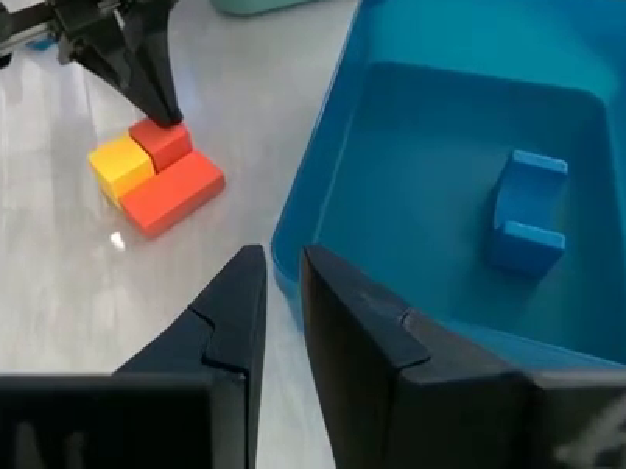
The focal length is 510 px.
- A robot computes the horizontal offset from the blue block at (x=528, y=200) to the red bar in image pixels, with x increasing rightward. Is that offset negative or positive?
- Negative.
- A pointer held at the red bar should indicate the blue block at (x=528, y=200). Which way in the image does it aim horizontally, left or right?
- Right.
